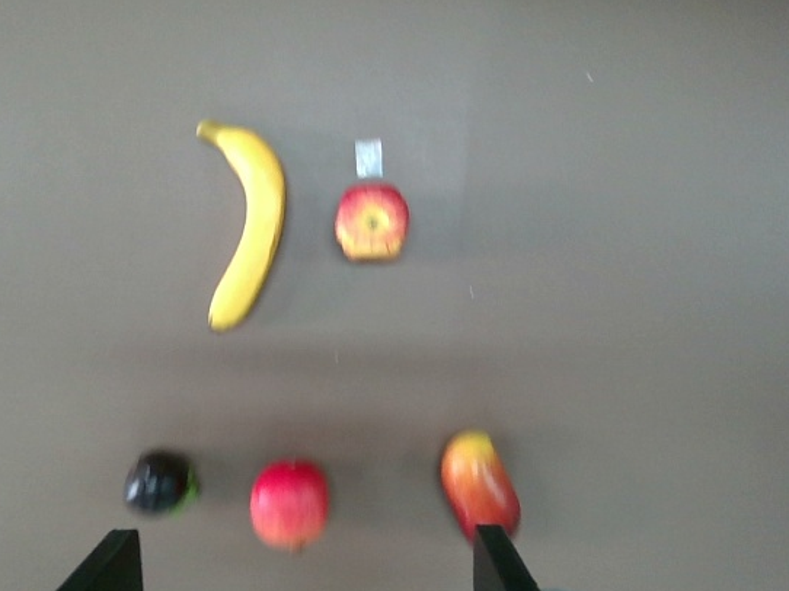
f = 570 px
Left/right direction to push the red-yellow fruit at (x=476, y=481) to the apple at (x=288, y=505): left.
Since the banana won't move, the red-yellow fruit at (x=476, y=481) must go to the left in the image to meet it.
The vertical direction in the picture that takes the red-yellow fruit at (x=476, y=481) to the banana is up.
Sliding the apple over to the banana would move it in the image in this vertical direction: up.
